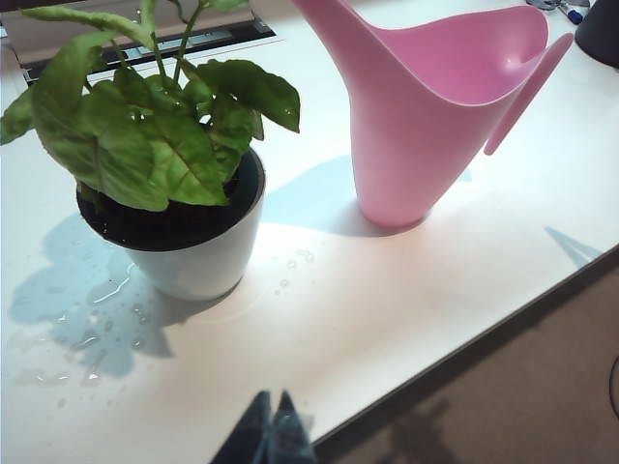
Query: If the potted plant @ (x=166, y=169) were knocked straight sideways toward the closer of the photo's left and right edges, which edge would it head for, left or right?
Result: Left
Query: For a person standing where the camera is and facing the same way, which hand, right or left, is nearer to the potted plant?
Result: Left
